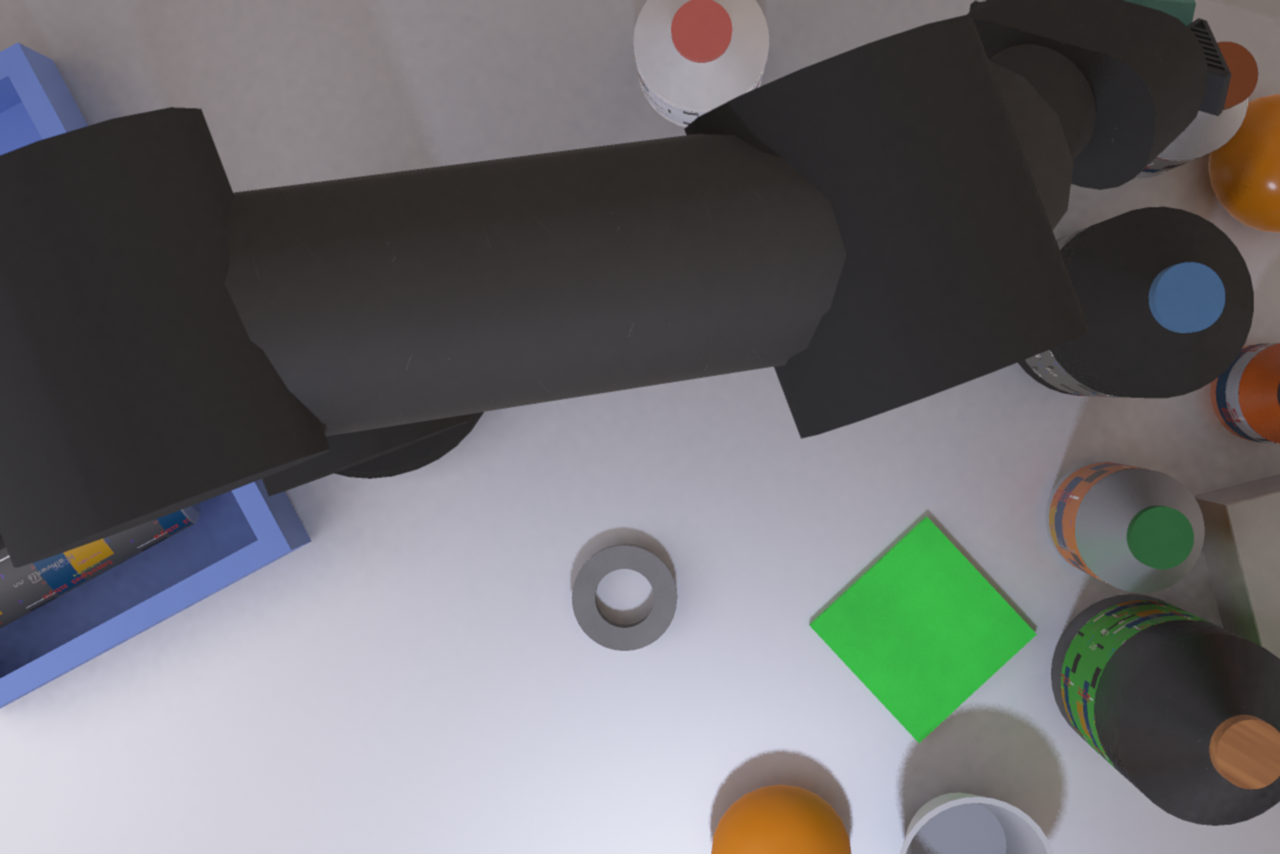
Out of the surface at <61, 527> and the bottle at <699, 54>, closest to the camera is the surface at <61, 527>.
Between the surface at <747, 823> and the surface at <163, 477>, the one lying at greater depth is the surface at <747, 823>.
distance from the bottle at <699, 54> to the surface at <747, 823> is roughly 404 millimetres
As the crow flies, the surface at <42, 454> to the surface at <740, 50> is 621 millimetres.
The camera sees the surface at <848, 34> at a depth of 1446 millimetres.
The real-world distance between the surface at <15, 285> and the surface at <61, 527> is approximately 72 millimetres.
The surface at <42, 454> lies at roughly 777 millimetres from the camera.
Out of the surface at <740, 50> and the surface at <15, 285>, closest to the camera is the surface at <15, 285>.
